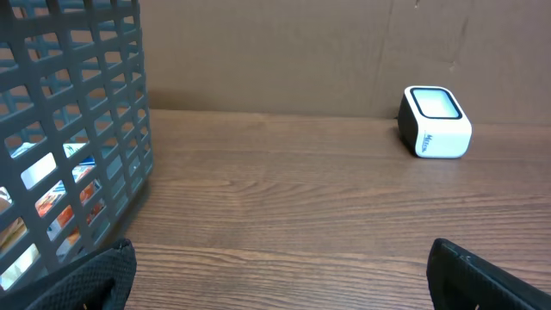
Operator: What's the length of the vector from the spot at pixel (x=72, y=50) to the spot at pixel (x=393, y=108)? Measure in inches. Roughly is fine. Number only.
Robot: 23
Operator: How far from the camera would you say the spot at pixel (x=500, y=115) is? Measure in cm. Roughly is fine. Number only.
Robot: 60
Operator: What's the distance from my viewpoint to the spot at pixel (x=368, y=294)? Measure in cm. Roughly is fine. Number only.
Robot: 26
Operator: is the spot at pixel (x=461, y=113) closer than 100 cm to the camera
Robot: yep
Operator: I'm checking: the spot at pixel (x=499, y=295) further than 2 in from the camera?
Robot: yep
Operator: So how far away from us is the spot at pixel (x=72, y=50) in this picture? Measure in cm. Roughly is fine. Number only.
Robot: 18
